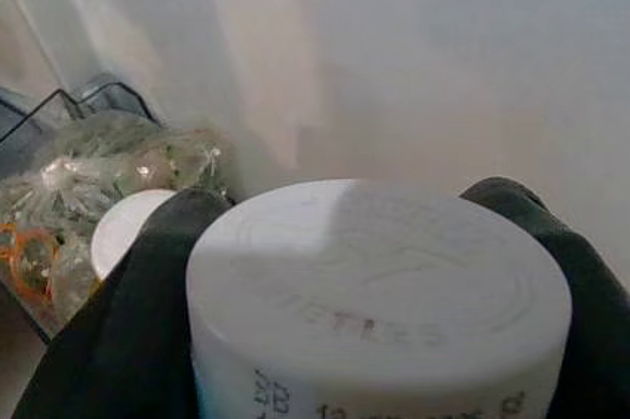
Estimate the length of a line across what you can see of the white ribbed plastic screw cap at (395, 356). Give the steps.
Real span ≈ 3.6 cm
Endpoints: (193, 356), (561, 356)
Span in pixels = 561 − 193 = 368 px
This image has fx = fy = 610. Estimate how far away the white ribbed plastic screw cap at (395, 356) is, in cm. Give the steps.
Distance from the camera = focal length × real span / span in pixels = 610 × 3.6 / 368 = 6.0 cm
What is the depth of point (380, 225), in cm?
7.2
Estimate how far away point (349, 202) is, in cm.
7.6
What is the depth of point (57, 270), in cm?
30.7
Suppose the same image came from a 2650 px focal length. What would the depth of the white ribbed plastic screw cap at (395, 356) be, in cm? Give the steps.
Distance from the camera = focal length × real span / span in pixels = 2650 × 3.6 / 368 = 25.9 cm
